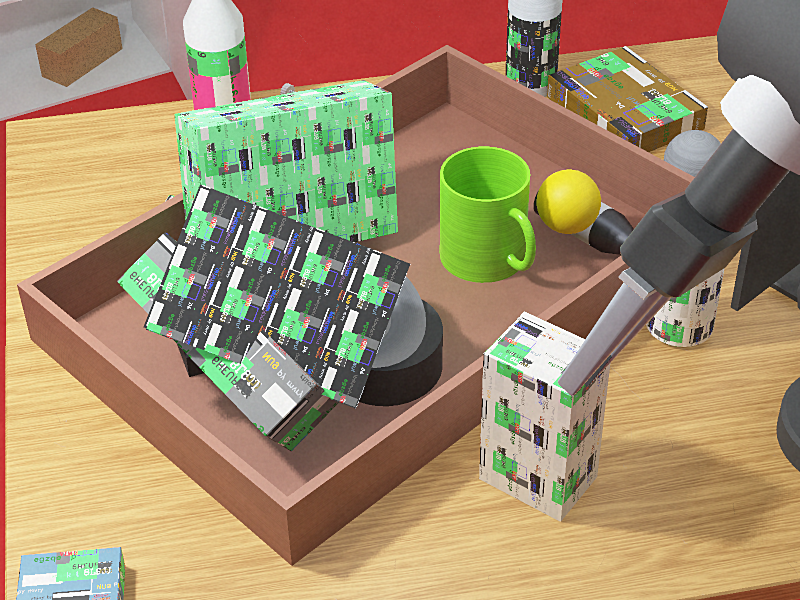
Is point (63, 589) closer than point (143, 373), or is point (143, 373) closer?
point (63, 589)

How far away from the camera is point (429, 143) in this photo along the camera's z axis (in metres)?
1.721

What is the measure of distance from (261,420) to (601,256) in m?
0.454

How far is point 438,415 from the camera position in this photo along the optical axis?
4.364 ft

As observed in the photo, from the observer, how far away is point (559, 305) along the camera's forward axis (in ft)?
4.610

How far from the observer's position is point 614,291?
4.798 feet

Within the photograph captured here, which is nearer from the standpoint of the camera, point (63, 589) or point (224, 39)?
point (63, 589)

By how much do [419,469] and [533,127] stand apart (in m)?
0.503

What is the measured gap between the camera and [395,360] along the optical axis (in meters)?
1.379

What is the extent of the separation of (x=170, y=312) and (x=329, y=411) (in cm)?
17.4

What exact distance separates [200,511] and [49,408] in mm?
204

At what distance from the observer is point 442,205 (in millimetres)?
1510

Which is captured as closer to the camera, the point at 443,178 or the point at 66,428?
the point at 66,428

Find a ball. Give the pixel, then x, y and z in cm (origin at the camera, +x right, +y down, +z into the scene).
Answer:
(568, 201), at (17.1, -10.0, 149.7)

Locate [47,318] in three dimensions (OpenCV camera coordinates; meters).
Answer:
(-0.340, 0.018, 1.422)

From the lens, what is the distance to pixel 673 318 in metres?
1.439

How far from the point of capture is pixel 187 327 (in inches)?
52.12

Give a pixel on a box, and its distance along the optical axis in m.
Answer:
[539, 418], 1.240 m

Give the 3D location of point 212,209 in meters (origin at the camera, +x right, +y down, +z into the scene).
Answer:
(-0.170, -0.082, 1.337)
